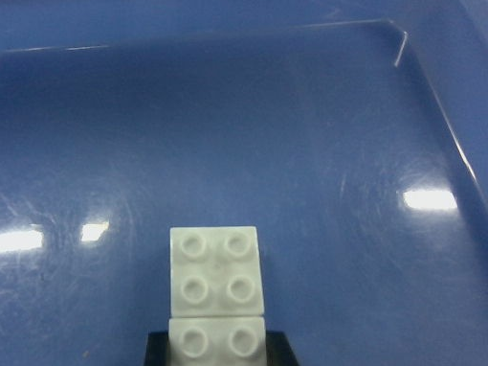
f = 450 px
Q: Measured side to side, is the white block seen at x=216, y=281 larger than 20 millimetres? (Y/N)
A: Y
